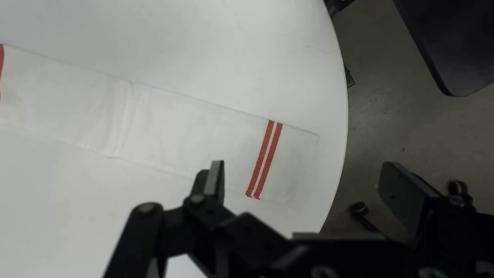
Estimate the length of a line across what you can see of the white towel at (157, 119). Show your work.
Real size ≈ 13.9 cm
Edge pixels: (145, 164), (166, 91)
Size in pixels = √((166 - 145)² + (164 - 91)²) = 76 px
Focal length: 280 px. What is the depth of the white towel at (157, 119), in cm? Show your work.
Distance from the camera = focal length × real size / size in pixels = 280 × 13.9 / 76 = 51.2 cm
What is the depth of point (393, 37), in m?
1.216
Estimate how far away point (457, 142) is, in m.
1.226
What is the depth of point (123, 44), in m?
0.490
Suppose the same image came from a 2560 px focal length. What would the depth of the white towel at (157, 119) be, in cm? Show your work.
Distance from the camera = focal length × real size / size in pixels = 2560 × 13.9 / 76 = 468.2 cm
